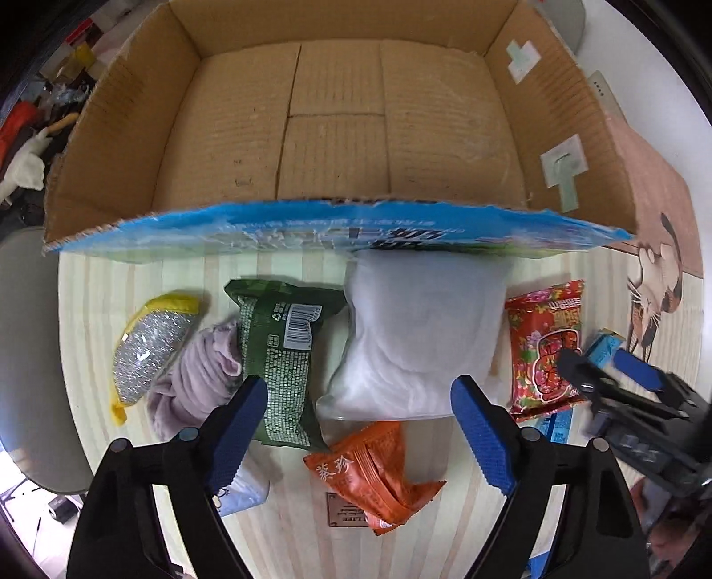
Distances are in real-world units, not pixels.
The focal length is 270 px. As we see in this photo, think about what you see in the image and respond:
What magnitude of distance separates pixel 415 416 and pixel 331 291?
0.098 meters

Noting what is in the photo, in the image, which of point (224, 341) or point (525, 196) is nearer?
point (224, 341)

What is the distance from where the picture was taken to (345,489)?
170mm

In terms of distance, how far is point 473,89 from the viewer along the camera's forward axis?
0.186 m

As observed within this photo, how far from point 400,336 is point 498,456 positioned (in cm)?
8.7

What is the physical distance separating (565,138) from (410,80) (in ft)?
0.468

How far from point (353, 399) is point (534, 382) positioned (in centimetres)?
14.0

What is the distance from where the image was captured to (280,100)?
0.178 meters

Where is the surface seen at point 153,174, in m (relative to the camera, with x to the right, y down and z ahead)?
(-0.170, -0.107, 0.161)

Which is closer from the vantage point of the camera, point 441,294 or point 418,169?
point 441,294

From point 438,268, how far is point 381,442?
12.3 centimetres

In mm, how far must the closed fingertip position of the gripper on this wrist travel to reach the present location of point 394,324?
34

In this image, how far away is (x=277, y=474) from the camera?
189 millimetres

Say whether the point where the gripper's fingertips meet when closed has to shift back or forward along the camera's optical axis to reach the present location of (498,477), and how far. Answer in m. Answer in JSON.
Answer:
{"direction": "back", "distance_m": 0.072}

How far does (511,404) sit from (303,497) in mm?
195

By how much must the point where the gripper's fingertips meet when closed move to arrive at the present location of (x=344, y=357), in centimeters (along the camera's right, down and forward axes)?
(-0.8, -0.2, 3.3)

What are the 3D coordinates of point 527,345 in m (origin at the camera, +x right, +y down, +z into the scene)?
(0.128, 0.033, 0.178)

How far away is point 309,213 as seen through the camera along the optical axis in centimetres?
9.1

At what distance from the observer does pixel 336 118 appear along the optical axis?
181 mm

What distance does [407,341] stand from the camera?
0.470 feet

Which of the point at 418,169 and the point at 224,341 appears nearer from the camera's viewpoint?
the point at 224,341

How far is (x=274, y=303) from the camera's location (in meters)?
0.160

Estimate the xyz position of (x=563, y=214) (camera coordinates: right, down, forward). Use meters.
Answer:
(0.147, -0.064, 0.148)

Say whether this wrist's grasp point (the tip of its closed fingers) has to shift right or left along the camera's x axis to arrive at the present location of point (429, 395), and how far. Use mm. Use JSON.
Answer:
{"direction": "right", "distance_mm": 41}

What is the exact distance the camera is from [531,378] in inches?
6.86
